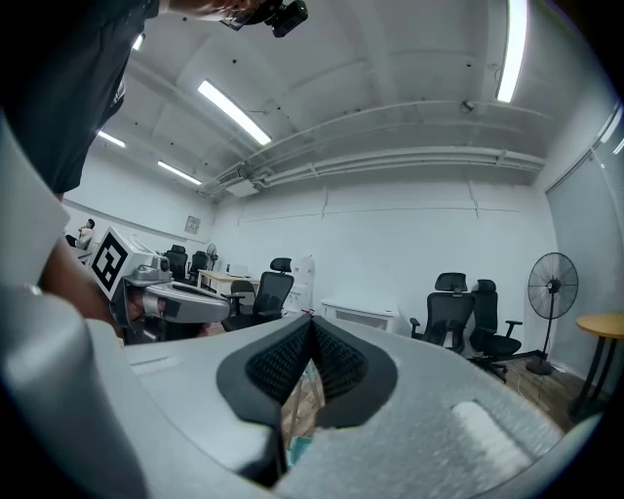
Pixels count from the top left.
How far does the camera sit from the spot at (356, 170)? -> Around 1.980 m.
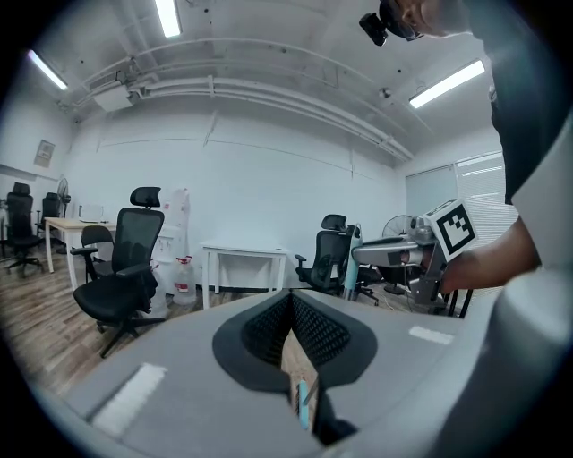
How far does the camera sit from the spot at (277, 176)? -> Around 1.797 m.
